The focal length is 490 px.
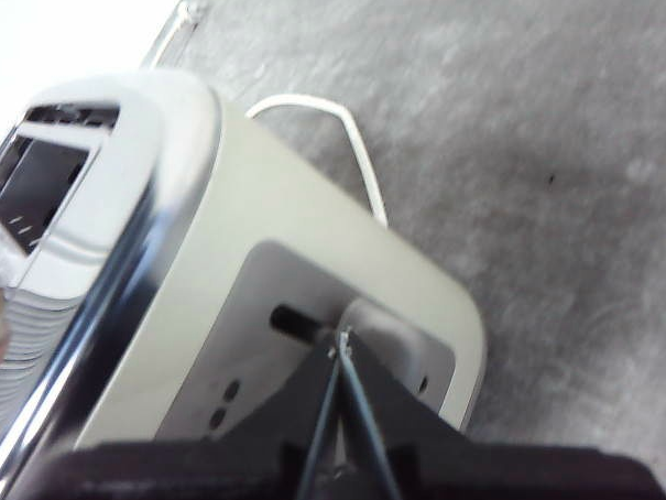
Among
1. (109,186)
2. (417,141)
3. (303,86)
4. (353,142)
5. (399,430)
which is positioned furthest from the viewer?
(303,86)

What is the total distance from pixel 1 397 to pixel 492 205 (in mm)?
234

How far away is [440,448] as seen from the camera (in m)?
0.058

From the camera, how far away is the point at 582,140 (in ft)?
0.829

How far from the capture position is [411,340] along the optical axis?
0.172 meters

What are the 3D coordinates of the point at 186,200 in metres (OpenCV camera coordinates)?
(-0.033, -0.011, 0.114)

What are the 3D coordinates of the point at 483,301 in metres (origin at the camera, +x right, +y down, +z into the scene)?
(0.076, 0.026, 0.250)

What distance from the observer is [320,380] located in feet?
0.332

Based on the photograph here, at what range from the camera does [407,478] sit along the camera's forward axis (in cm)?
6.3

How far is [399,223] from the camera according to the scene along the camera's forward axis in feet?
1.021

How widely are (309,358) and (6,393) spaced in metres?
0.068

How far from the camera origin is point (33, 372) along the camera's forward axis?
107 millimetres

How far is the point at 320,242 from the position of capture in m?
0.143

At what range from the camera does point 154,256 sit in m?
0.110

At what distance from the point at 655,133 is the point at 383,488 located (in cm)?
22.8

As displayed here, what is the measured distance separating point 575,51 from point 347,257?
0.217 m

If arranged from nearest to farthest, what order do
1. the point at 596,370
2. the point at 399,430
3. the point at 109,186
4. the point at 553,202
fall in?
the point at 399,430
the point at 109,186
the point at 596,370
the point at 553,202

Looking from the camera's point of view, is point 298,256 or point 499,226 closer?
point 298,256

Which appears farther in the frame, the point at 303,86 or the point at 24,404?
the point at 303,86

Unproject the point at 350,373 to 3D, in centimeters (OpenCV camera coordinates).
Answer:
(0.4, 2.7, 10.6)

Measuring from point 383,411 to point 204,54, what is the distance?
692 millimetres

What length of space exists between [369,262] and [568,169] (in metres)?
0.148

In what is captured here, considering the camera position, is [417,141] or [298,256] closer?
[298,256]
